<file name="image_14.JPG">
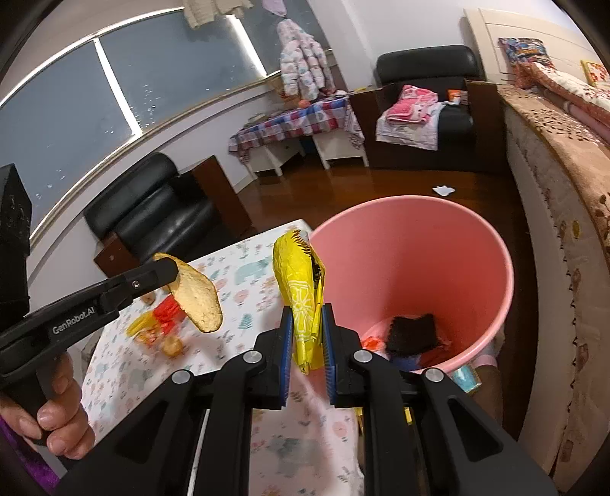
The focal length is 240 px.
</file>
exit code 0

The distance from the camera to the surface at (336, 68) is one hundred fifty-nine centimetres.
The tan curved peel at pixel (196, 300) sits sixteen centimetres from the camera.
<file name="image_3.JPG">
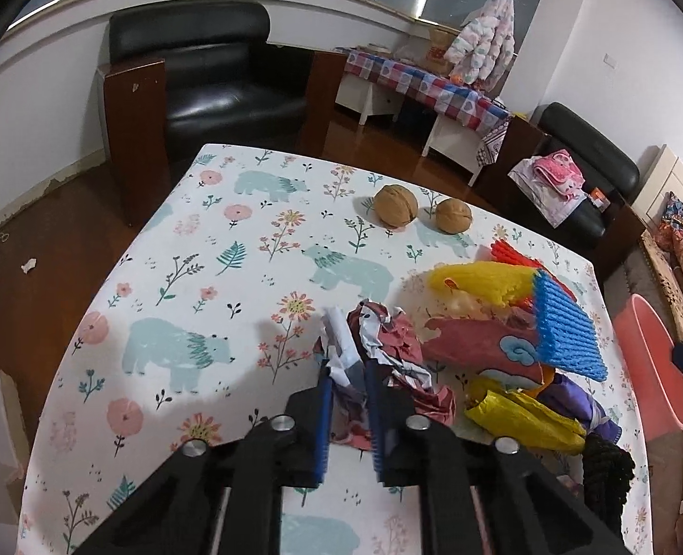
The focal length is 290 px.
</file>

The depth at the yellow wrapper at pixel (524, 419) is twelve centimetres.
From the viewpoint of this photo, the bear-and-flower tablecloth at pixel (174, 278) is sixteen centimetres away.
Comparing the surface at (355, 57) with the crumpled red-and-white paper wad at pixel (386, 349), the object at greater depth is the surface at (355, 57).
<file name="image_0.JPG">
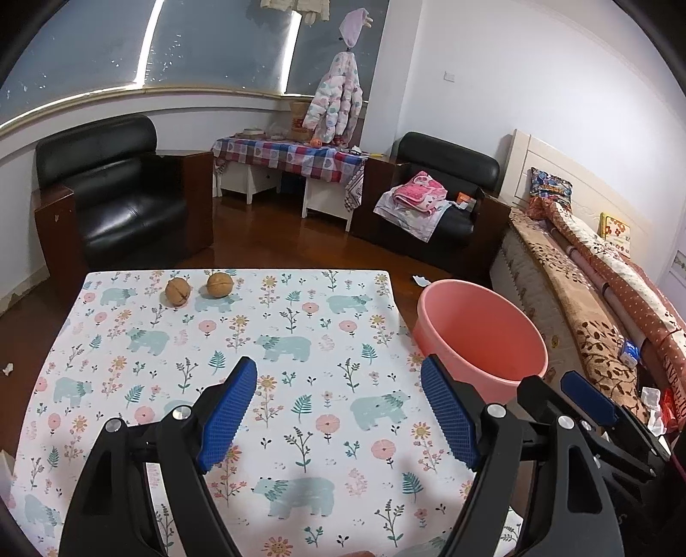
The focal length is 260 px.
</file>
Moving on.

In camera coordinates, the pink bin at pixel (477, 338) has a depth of forty-four centimetres.
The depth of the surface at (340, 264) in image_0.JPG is one hundred forty-four centimetres.
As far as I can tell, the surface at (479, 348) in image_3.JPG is fourteen centimetres from the camera.
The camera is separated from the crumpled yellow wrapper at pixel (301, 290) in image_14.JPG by twelve centimetres.
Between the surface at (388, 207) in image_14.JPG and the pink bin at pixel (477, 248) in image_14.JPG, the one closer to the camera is the pink bin at pixel (477, 248) in image_14.JPG.
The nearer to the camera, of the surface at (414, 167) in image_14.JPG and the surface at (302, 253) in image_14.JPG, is the surface at (302, 253) in image_14.JPG.
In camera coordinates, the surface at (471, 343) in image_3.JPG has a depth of fourteen centimetres.
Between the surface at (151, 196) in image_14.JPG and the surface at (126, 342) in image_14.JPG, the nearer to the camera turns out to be the surface at (126, 342) in image_14.JPG.
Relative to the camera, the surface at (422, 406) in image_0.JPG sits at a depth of twenty-five centimetres.
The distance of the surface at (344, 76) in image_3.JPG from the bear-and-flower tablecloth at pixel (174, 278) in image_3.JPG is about two hundred ten centimetres.
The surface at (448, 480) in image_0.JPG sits eighteen centimetres from the camera.
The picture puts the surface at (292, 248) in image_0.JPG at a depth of one hundred fifty centimetres.
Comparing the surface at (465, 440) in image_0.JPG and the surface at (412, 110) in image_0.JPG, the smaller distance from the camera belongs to the surface at (465, 440) in image_0.JPG.
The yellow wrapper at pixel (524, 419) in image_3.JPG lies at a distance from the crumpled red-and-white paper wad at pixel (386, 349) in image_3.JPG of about nine centimetres.
